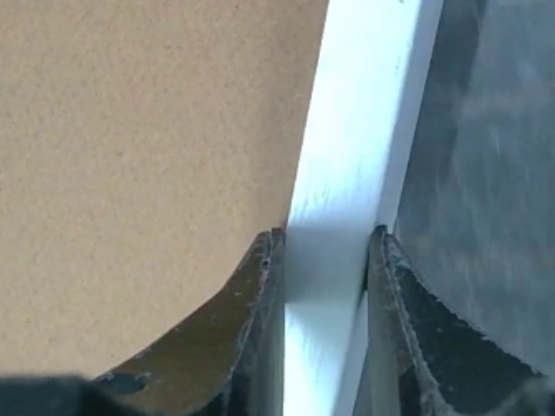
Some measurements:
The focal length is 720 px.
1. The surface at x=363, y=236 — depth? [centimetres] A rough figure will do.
The depth is 15 cm.
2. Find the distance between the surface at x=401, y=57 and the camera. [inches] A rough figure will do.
It's 6 in away.
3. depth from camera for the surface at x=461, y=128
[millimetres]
Estimated at 156 mm.
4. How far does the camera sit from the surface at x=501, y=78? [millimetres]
Roughly 151 mm from the viewpoint.
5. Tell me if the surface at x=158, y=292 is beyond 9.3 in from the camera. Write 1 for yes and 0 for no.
0
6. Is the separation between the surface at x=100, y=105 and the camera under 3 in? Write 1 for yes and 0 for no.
0
